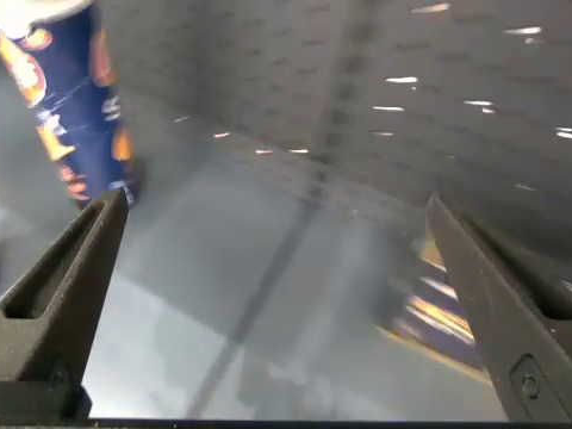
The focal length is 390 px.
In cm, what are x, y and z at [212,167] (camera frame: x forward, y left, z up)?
(45.8, 8.8, 5.6)

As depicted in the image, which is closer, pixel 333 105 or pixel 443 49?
pixel 443 49

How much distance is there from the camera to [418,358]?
0.349m

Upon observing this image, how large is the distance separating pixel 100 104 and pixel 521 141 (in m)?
0.325

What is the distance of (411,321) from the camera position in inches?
14.48

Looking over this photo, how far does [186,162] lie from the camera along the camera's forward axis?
458 millimetres

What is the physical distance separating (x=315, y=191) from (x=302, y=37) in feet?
0.546

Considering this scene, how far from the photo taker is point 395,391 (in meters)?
0.328

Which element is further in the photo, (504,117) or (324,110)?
(324,110)

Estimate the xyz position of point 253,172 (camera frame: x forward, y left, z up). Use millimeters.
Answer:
(458, 40, 50)

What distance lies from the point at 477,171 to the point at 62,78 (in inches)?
13.53

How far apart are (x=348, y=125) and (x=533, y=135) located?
0.153m

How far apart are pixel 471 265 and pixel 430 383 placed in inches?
10.96

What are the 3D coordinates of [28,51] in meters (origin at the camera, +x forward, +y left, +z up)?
(0.233, 0.165, 0.104)

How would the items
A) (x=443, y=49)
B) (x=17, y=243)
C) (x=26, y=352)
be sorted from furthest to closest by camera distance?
(x=17, y=243), (x=443, y=49), (x=26, y=352)

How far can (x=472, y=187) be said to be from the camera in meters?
0.377

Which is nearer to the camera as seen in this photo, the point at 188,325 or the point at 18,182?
the point at 188,325

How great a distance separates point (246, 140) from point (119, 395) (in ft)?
0.976

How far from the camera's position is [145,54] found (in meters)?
0.419

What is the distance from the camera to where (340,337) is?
0.351 metres

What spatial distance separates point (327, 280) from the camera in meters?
0.387

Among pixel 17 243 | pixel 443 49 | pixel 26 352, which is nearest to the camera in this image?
pixel 26 352

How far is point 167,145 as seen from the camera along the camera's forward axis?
466mm
